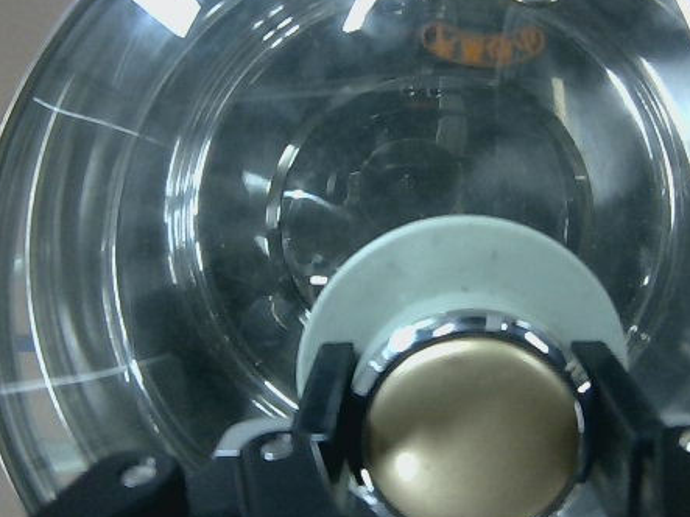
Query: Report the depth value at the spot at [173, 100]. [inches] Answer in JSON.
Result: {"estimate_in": 8.6}
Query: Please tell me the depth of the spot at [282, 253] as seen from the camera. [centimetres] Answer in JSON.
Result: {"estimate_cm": 26.3}
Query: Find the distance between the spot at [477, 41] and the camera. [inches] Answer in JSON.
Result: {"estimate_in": 9.0}
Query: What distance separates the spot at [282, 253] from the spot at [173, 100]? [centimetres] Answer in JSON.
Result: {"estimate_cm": 6.9}
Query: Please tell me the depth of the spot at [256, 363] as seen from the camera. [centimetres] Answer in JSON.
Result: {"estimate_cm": 27.5}
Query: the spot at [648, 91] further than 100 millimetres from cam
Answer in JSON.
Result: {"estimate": true}
